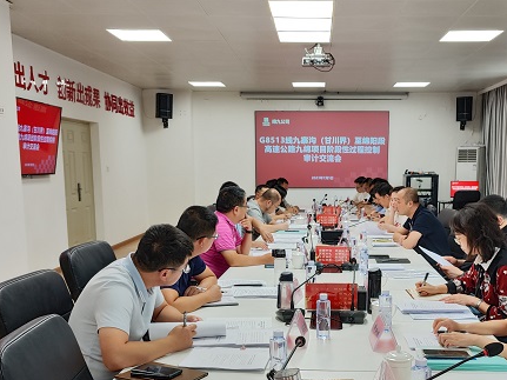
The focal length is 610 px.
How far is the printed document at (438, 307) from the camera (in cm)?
287.3
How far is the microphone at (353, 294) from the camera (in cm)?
277.5
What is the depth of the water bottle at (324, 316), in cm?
249.8
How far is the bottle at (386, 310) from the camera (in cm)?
251.5
